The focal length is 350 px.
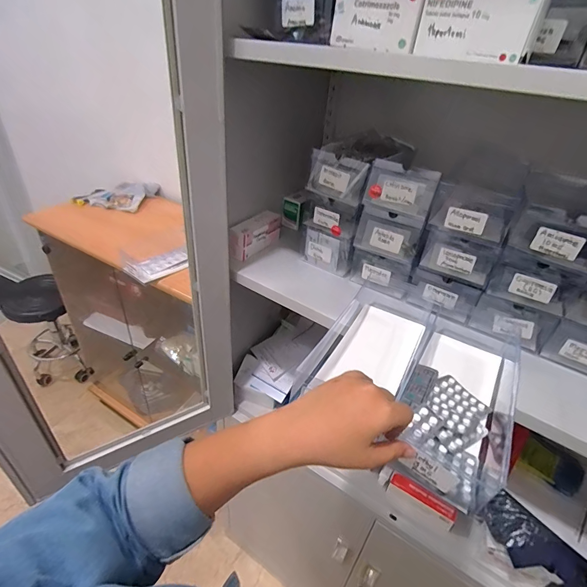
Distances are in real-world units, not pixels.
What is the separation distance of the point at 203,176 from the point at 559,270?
1.612ft

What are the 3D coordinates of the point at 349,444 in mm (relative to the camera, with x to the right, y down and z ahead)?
(46, 124, 291)

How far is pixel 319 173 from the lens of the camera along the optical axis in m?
0.58

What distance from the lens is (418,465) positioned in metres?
0.33

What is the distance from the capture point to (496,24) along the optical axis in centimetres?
36.4

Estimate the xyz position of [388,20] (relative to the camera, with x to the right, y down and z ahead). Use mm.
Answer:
(111, -317, 413)

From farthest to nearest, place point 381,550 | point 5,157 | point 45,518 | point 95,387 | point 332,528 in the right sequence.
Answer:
point 5,157 > point 95,387 > point 332,528 > point 381,550 > point 45,518

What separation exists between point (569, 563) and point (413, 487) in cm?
23.5

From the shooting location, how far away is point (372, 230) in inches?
22.36

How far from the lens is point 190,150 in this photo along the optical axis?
1.552ft

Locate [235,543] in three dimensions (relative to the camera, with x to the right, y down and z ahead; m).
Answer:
(-0.200, 0.854, 1.215)

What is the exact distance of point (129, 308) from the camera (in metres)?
1.39

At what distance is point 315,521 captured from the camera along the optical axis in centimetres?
118.8

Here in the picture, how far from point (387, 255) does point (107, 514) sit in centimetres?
48.7

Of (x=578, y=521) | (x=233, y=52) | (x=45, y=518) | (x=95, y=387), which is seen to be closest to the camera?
(x=45, y=518)

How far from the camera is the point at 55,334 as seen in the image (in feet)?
5.80

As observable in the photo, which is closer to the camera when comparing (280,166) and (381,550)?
(280,166)

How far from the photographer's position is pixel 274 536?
1.20 m

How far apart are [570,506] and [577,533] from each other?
41 millimetres

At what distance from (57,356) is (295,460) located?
184.1cm

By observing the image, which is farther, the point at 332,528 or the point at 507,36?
the point at 332,528

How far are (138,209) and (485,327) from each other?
1138mm

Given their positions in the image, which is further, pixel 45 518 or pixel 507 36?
pixel 507 36
